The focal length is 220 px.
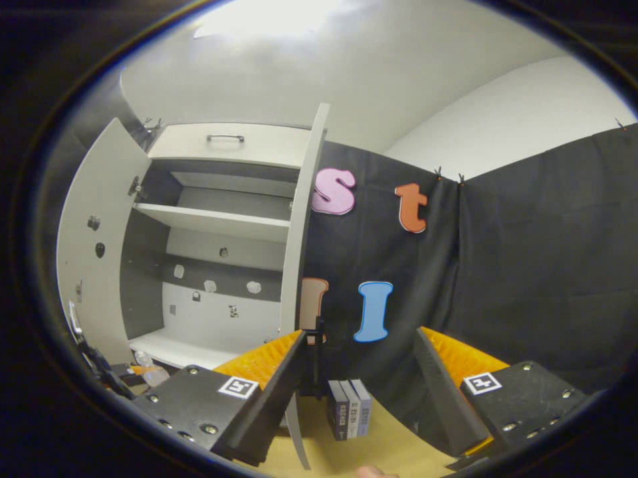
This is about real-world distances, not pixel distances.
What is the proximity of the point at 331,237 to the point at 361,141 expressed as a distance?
151.9 cm

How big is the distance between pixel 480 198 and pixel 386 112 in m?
1.18

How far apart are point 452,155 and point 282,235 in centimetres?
114.9

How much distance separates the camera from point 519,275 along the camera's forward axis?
0.48 metres

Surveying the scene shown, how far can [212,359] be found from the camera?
53.7 centimetres

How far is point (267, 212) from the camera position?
738mm

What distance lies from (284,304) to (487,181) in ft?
3.23

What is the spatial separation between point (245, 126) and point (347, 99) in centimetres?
125.6

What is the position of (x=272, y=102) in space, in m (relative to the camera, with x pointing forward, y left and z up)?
(1.361, 0.443, 1.236)

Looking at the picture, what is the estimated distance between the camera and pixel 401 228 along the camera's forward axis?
0.83 m

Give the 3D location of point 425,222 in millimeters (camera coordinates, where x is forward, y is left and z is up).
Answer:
(838, -462, 87)

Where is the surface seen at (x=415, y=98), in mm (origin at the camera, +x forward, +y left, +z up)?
(1152, -658, 1230)

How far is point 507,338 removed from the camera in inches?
17.61

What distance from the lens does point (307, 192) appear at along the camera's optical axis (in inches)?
19.36

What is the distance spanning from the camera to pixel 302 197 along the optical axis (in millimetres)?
487

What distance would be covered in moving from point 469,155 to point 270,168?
3.560 feet

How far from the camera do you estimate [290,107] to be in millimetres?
1421

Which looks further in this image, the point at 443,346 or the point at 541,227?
the point at 541,227

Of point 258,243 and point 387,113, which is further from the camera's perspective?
point 387,113

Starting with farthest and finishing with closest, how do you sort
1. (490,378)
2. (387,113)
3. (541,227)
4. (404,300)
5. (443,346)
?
1. (387,113)
2. (404,300)
3. (541,227)
4. (443,346)
5. (490,378)

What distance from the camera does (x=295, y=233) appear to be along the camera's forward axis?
473mm

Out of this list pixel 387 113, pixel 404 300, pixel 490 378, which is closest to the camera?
pixel 490 378

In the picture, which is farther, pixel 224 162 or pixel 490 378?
pixel 224 162
